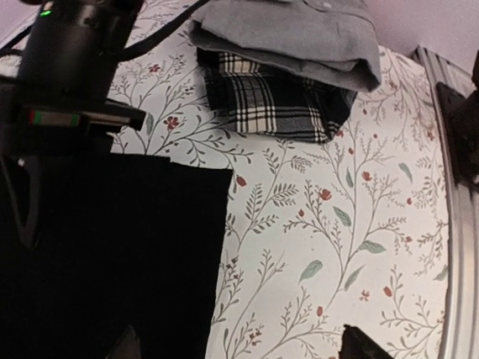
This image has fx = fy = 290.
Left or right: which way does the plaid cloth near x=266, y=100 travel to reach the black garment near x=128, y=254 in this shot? left
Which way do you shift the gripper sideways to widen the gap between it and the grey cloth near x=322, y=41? left
